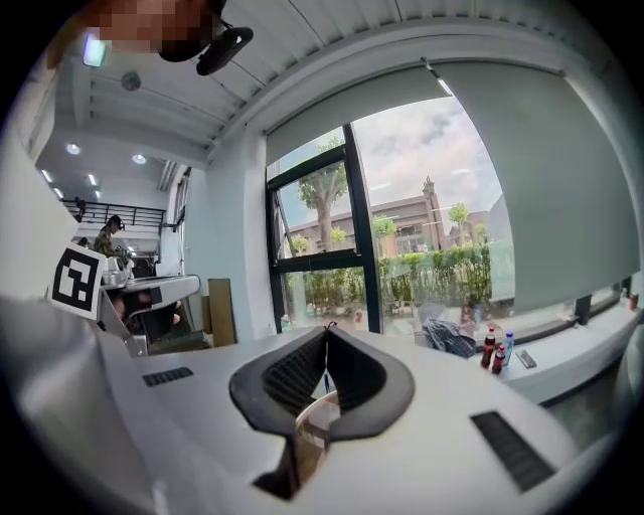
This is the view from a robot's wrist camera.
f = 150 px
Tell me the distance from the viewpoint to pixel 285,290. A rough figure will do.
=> Roughly 5 feet
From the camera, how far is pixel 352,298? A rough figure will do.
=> Roughly 4 feet
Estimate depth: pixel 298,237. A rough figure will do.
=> Roughly 5 feet
